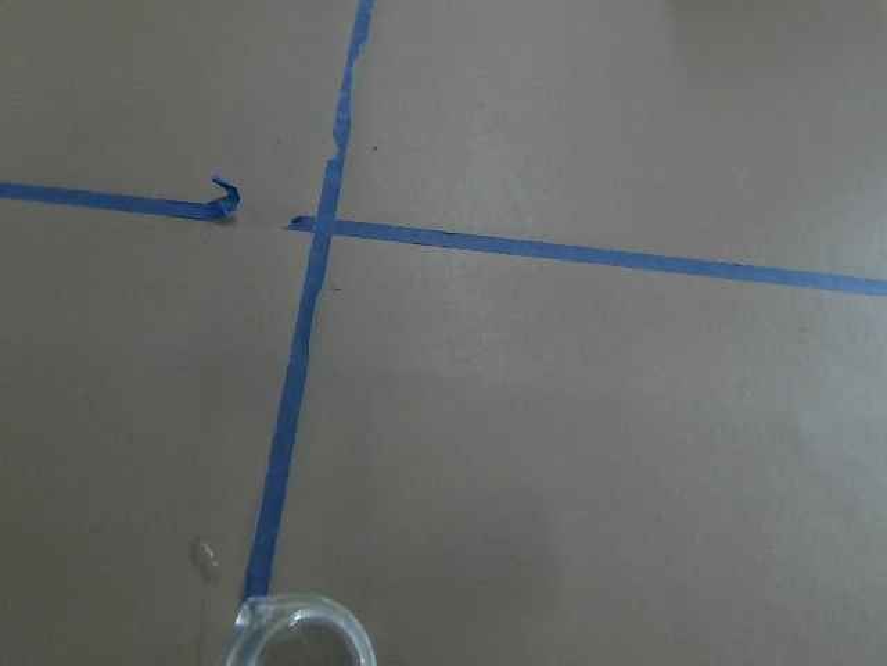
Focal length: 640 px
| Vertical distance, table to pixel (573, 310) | 0 mm. |
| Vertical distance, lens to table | 290 mm. |
